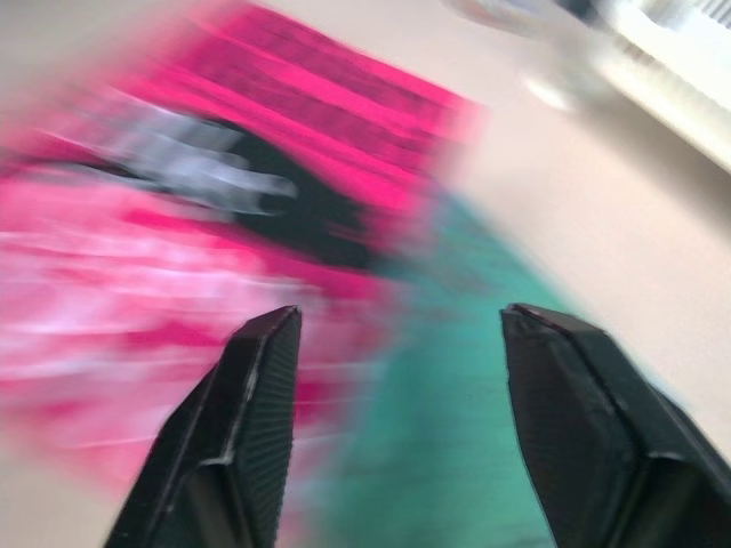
Determine the additional camera distance of point (704, 98) over point (521, 378).
a) 19.8 centimetres
b) 42.1 centimetres
c) 9.3 centimetres
d) 4.4 centimetres
=> a)
Estimate the distance between the camera and point (579, 341).
a) 13.1 centimetres
b) 7.1 centimetres
=> b)
Camera distance of point (578, 370)?
a) 3.2 centimetres
b) 6.8 centimetres
=> b)
Of point (607, 428) and point (719, 101), is the latter farther from the camera?
a) Yes
b) No
=> a)
Kindly provide the distance between point (521, 378) and point (579, 341).
=> 1.9 centimetres.
